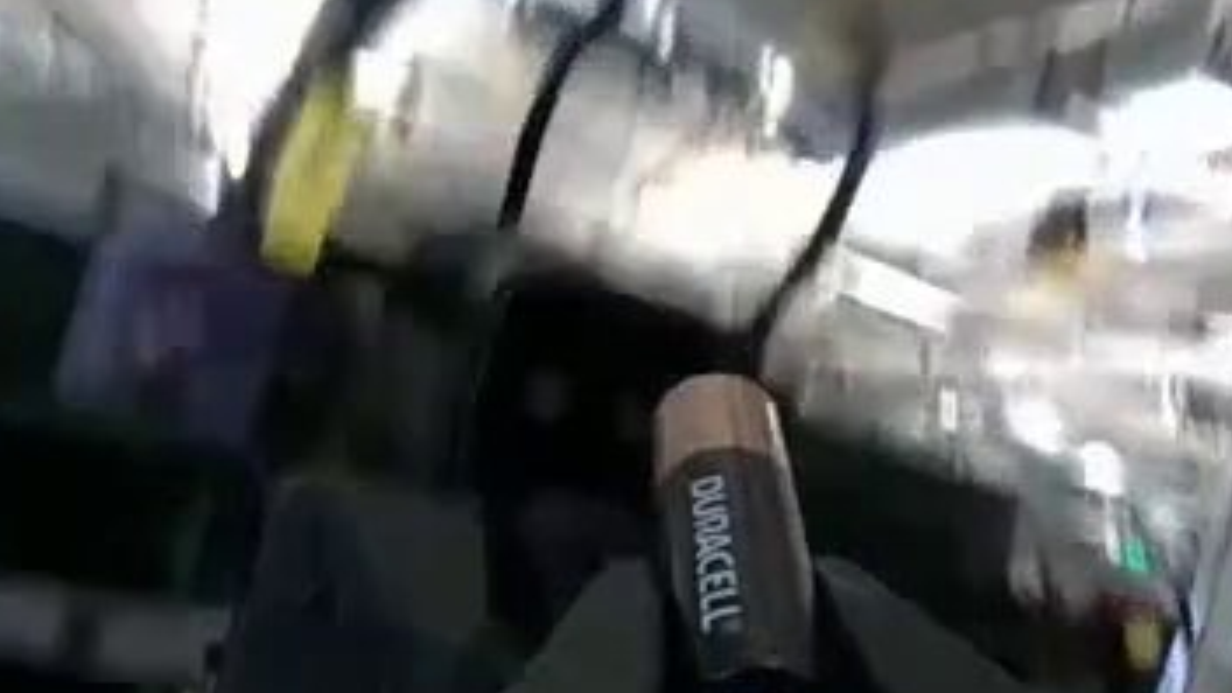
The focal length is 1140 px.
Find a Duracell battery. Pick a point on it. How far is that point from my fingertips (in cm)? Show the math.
Where the fingertips would meet: at (740, 608), depth ≈ 10.9 cm
Duracell battery: at (733, 540), depth ≈ 9.8 cm
Forward = object depth - fingertip depth = 9.8 - 10.9 = -1.1 cm
Right of the fingertips ≈ -0.2 cm
Down from the fingertips ≈ -0.8 cm
Straight-line distance = √(forward² + right² + down²) = √((-1.1)² + (-0.2)² + (-0.8)²) = 1.4 cm
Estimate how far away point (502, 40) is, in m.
3.727
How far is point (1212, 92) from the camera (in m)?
3.185
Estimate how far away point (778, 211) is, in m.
4.110
